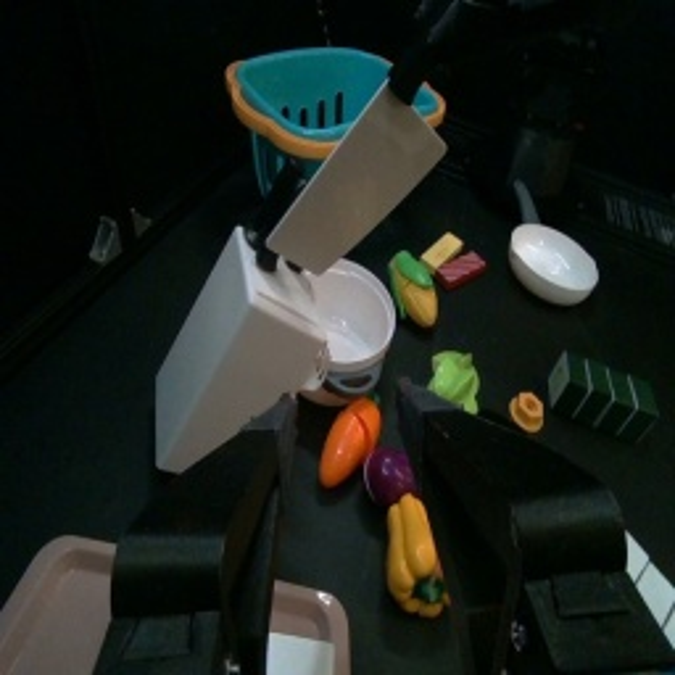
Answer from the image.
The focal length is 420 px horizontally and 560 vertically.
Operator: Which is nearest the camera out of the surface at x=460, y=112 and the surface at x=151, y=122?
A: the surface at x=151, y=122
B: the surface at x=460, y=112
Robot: A: the surface at x=151, y=122
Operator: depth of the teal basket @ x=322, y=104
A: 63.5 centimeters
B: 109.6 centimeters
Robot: A: 63.5 centimeters
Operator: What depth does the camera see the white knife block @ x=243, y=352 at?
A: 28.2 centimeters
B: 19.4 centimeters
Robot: A: 28.2 centimeters
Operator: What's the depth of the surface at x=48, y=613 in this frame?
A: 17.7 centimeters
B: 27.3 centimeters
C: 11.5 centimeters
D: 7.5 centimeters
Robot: B: 27.3 centimeters
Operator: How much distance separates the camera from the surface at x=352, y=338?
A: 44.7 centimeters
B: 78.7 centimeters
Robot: A: 44.7 centimeters
